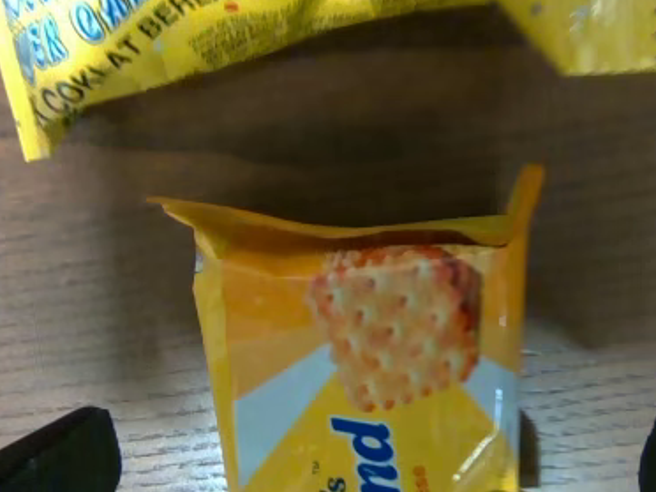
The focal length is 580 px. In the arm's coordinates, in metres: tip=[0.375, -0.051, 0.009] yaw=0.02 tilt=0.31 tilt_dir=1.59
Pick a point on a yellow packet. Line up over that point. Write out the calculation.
Yellow packet: pixel (362, 318)
Where the gripper would land: (369, 441)
Error right in the picture: about -0.001 m
Error up in the picture: about 0.023 m
Picture right, in the arm's axes = (cos(yaw), sin(yaw)) = (cos(0.02), sin(0.02)) = (1.000, 0.020)
Picture up, in the arm's axes = (-sin(yaw), cos(yaw)) = (-0.020, 1.000)
Move = error right * picture right + error up * picture up = -0.001 * (1.000, 0.020) + 0.023 * (-0.020, 1.000) = (-0.001, 0.023) m
Goal = tip + move = (0.375, -0.051) + (-0.001, 0.023) = (0.374, -0.028) m
Distance to move = sqrt((-0.001)^2 + 0.023^2) = 0.023 m
Already lined up (within 0.02 m)? 0.023 >= 0.02, so no
